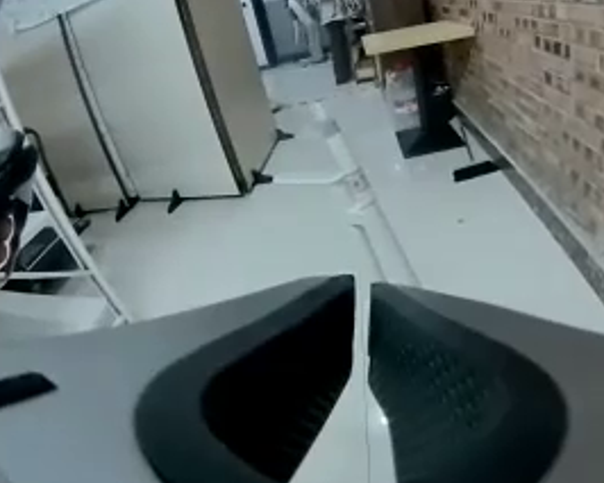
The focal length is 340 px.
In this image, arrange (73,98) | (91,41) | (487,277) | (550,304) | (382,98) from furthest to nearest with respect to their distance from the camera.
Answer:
(382,98) > (73,98) > (91,41) > (487,277) > (550,304)

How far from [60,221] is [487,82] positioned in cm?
191.1

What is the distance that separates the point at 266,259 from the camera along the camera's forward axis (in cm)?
159.0

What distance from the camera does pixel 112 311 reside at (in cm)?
137.7

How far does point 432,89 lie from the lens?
6.530ft

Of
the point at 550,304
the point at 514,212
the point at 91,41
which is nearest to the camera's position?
the point at 550,304

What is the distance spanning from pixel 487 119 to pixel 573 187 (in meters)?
0.81

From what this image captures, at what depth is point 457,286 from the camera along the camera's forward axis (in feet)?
3.82

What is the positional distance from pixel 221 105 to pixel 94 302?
115.4 centimetres

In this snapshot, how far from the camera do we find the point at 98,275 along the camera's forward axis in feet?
4.12

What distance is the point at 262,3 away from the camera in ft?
16.50

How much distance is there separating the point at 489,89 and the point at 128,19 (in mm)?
1969

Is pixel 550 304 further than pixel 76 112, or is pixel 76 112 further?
pixel 76 112

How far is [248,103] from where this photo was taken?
7.052 ft

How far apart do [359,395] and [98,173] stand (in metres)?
2.17

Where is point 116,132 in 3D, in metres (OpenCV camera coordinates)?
(-1.214, -0.622, 2.059)

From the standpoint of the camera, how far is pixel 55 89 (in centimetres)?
191.8

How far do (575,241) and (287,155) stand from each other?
1.88 meters

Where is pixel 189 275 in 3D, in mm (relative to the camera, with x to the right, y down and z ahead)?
(-512, 168, 1642)

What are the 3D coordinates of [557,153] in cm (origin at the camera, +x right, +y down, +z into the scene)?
(87.6, -24.8, 96.2)

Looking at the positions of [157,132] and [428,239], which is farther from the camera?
[157,132]

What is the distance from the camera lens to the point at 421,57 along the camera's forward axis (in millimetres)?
1788

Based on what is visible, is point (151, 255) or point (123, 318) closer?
point (123, 318)
